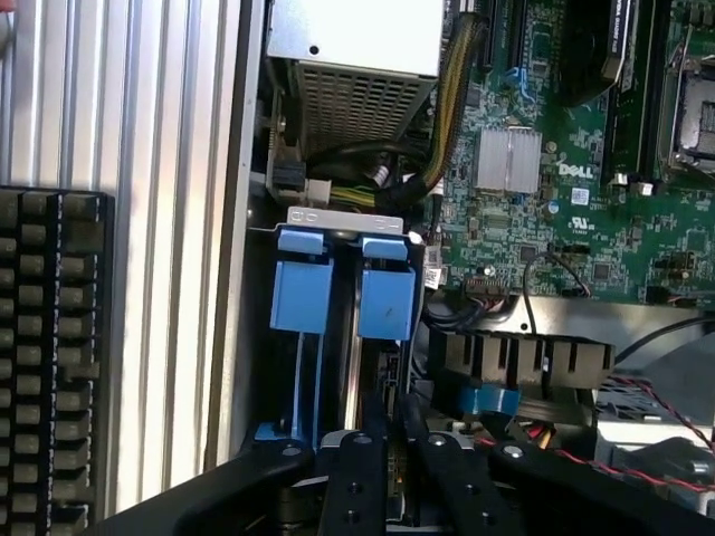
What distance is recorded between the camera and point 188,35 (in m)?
0.32

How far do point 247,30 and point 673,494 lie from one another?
26.5cm

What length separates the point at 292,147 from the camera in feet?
0.65

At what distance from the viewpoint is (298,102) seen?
0.19 metres

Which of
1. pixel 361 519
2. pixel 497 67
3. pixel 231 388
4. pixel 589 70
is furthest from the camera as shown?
pixel 497 67

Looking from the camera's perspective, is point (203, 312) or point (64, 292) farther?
point (203, 312)

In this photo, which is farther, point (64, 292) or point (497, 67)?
point (497, 67)

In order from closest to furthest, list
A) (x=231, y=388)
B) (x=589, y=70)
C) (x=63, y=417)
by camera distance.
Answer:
(x=231, y=388), (x=589, y=70), (x=63, y=417)

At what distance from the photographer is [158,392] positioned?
0.33 m

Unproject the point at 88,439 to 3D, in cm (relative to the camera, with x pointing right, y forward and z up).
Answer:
(-18.2, 29.6, -11.3)

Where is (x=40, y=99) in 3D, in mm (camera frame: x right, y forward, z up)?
(-224, 308, 123)

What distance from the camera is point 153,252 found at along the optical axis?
32.0cm

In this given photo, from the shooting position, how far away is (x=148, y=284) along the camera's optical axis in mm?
320

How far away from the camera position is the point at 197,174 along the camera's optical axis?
321 millimetres

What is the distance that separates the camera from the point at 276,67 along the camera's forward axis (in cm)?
16.6

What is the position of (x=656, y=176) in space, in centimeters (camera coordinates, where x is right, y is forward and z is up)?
(22.3, 32.4, 7.2)

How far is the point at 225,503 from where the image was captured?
0.08 metres

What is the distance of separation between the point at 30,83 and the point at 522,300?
38.8 centimetres

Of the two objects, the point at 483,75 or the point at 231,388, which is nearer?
the point at 231,388

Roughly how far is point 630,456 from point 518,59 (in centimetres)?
25.9

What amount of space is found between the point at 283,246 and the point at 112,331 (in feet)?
0.72

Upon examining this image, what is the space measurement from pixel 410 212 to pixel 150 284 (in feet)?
0.65

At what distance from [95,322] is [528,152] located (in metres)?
0.32
